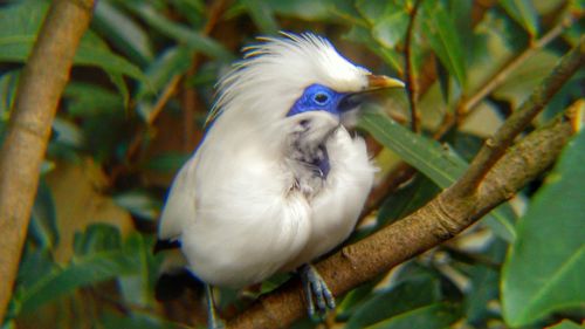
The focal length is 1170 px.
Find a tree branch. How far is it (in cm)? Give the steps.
Position in the image: (442, 206)
Edges: (228, 326), (576, 108)
Span in pixels = sqrt((576 - 228)^2 + (326 - 108)^2) = 411 px
Physical span ≈ 19.9 cm
Depth = focal length * physical span / span in pixels = 1170 * 19.9 / 411 = 56.6 cm
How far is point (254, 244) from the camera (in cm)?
59.0
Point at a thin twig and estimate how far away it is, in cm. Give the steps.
Position in the image: (511, 68)
Edges: (459, 112), (571, 19)
Span in pixels = sqrt((571 - 459)^2 + (112 - 19)^2) = 146 px
Physical span ≈ 9.9 cm
Depth = focal length * physical span / span in pixels = 1170 * 9.9 / 146 = 79.3 cm
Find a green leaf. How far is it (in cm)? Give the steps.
Position in the image: (428, 160)
Edges: (365, 111), (515, 233)
Span in pixels = sqrt((515 - 365)^2 + (233 - 111)^2) = 193 px
Physical span ≈ 10.6 cm
Depth = focal length * physical span / span in pixels = 1170 * 10.6 / 193 = 64.3 cm
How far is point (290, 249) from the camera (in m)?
0.599
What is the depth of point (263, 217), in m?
0.590
